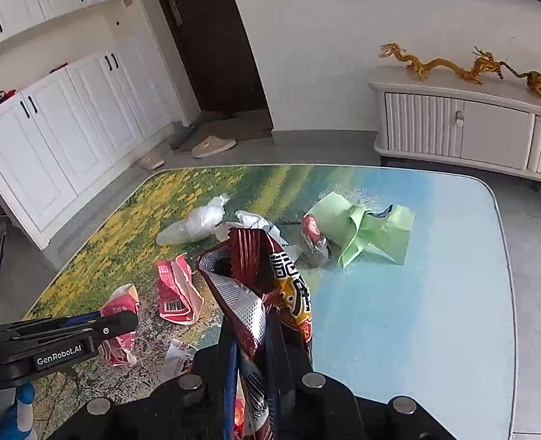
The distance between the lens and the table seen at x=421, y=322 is 20.6 cm.
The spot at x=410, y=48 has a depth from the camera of 96.3 cm.
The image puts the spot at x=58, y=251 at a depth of 141.6 cm.
